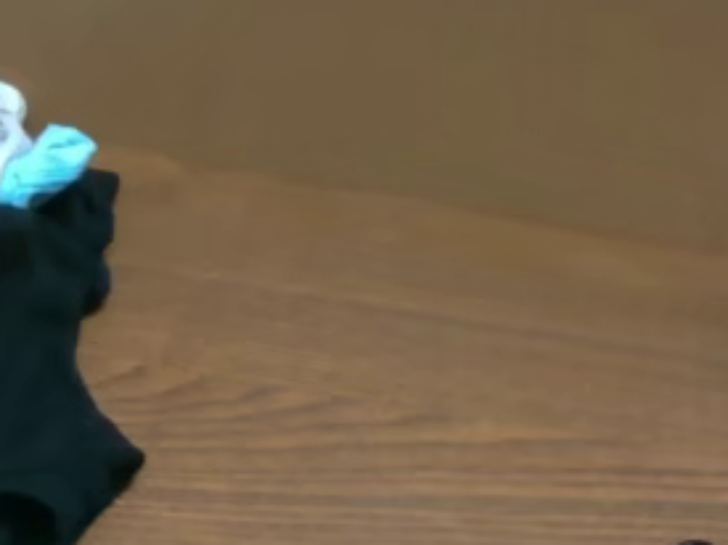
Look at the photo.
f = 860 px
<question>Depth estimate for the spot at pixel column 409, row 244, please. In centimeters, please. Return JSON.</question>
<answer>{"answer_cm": 56.6}</answer>
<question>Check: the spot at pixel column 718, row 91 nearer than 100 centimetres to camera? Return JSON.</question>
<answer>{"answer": true}</answer>
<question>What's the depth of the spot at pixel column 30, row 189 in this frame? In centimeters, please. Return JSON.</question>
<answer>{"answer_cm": 42.5}</answer>
